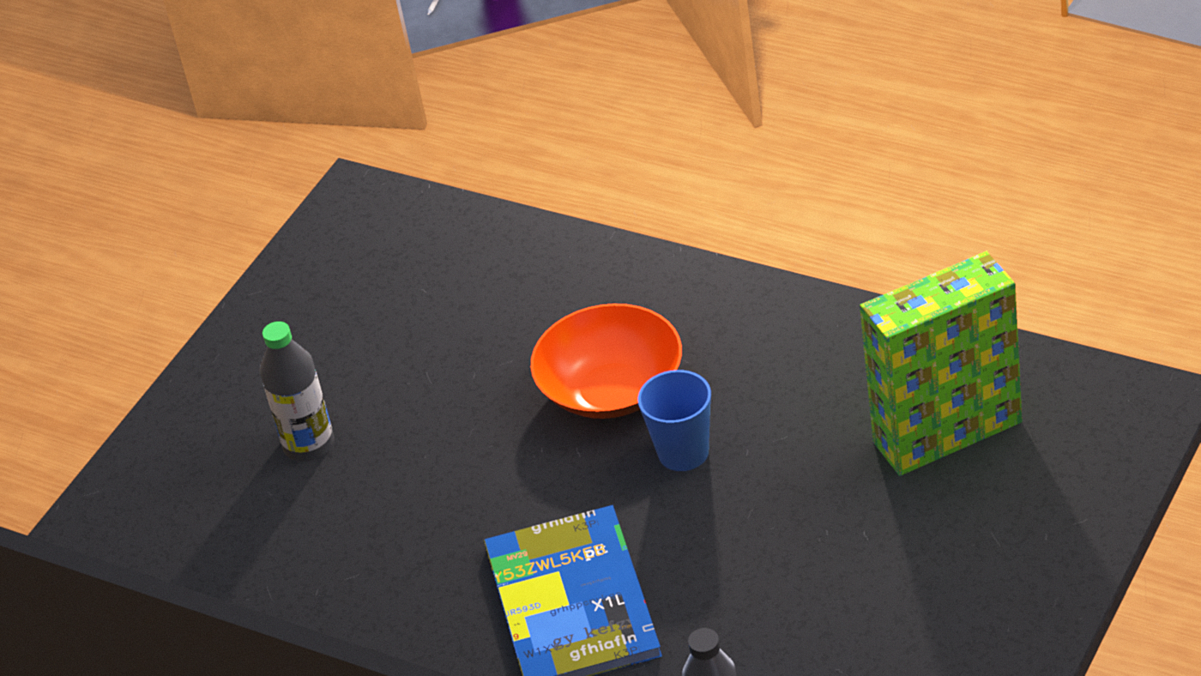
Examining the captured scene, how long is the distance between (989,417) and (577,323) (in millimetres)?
499

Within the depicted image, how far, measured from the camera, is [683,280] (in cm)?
349.1

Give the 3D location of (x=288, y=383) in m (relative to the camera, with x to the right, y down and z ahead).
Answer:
(-0.347, 0.050, 3.272)

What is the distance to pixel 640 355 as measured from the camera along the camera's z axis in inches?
133.68

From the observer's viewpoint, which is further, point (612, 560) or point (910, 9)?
point (910, 9)

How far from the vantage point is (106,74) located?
5182 mm

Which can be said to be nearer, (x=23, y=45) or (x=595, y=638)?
(x=595, y=638)

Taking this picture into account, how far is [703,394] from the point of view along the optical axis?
3.25 metres

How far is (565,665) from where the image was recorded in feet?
10.06

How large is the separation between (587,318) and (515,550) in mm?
339

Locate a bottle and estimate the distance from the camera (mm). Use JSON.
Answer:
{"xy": [294, 395], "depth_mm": 3286}

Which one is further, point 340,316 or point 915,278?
point 915,278

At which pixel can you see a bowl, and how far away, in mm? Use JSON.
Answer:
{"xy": [604, 359], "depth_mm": 3406}

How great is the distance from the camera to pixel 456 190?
12.023 feet

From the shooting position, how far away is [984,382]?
10.442 feet

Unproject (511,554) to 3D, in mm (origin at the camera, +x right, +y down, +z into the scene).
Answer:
(-96, 235, 3189)

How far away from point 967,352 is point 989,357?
0.112ft

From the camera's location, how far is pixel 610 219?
472.6cm

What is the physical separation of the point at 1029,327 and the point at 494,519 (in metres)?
1.41
